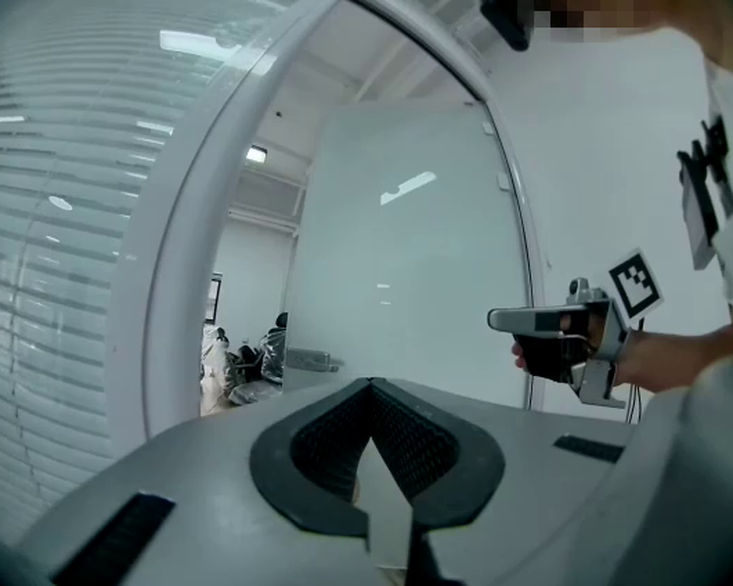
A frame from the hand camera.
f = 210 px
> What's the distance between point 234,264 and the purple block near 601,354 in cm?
not in frame
> i need the depth for the door near 403,274
Use cm.
72.0 cm
